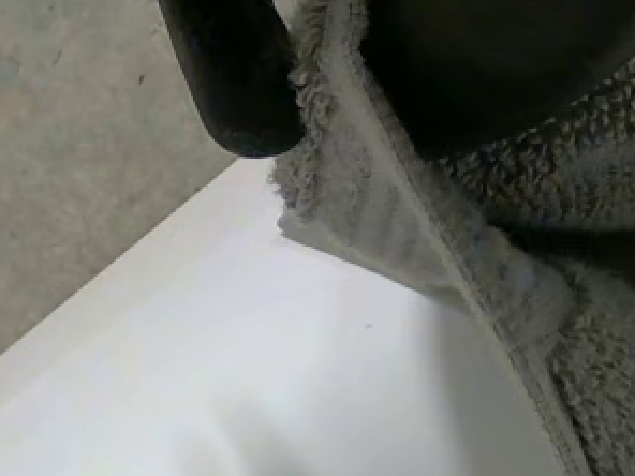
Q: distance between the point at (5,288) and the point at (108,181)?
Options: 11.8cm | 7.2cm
11.8cm
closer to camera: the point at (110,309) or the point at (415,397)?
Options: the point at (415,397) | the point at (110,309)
the point at (415,397)
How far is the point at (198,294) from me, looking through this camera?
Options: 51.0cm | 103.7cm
51.0cm
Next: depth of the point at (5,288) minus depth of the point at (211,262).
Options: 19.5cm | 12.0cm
12.0cm
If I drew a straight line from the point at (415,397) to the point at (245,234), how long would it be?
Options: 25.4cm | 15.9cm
25.4cm
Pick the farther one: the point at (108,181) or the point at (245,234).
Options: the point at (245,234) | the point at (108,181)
the point at (108,181)
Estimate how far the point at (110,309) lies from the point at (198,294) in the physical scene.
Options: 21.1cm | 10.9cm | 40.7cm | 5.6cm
10.9cm
